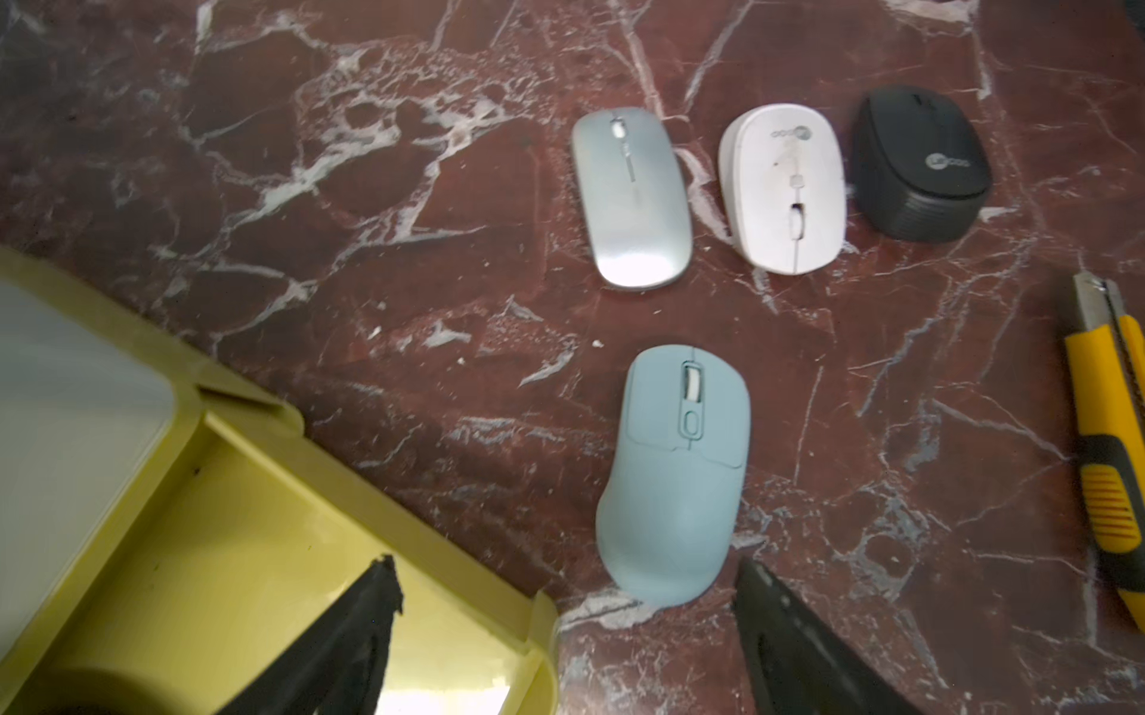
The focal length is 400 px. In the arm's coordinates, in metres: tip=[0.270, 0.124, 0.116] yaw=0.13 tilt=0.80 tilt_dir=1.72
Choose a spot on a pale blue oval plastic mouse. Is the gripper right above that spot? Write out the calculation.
Pale blue oval plastic mouse: at (670, 502)
Spot straight below the gripper: (570, 541)
Offset right in the picture ≈ 0.041 m
Offset up in the picture ≈ 0.016 m
Picture right, in the arm's axes = (cos(yaw), sin(yaw)) = (cos(0.13), sin(0.13)) = (0.992, 0.130)
Picture up, in the arm's axes = (-sin(yaw), cos(yaw)) = (-0.130, 0.992)
Move = offset right × picture right + offset up × picture up = 0.041 × (0.992, 0.130) + 0.016 × (-0.130, 0.992) = (0.039, 0.021) m
New position = tip + move = (0.270, 0.124) + (0.039, 0.021) = (0.309, 0.145) m
Distance to move = √(0.039² + 0.021²) = 0.044 m
Lined up (within 0.02 m)? 0.044 ≥ 0.02, so no
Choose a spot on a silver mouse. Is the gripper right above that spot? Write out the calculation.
Silver mouse: at (634, 197)
Spot straight below the gripper: (570, 541)
Offset right in the picture ≈ 0.034 m
Offset up in the picture ≈ 0.160 m
Picture right, in the arm's axes = (cos(yaw), sin(yaw)) = (cos(0.13), sin(0.13)) = (0.992, 0.130)
Picture up, in the arm's axes = (-sin(yaw), cos(yaw)) = (-0.130, 0.992)
Move = offset right × picture right + offset up × picture up = 0.034 × (0.992, 0.130) + 0.160 × (-0.130, 0.992) = (0.013, 0.163) m
New position = tip + move = (0.270, 0.124) + (0.013, 0.163) = (0.283, 0.287) m
Distance to move = √(0.013² + 0.163²) = 0.164 m
Lined up (within 0.02 m)? 0.164 ≥ 0.02, so no
